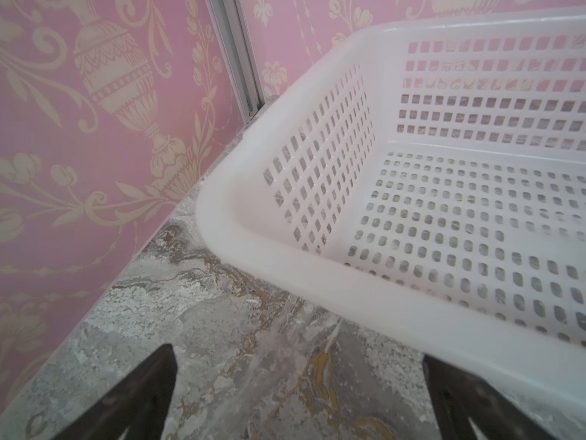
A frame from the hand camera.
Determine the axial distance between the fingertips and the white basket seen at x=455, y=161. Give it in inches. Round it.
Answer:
7
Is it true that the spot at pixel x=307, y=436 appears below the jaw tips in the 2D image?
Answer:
yes
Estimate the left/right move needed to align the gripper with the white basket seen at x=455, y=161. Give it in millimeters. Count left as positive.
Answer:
-148
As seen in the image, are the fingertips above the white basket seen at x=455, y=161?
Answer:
no
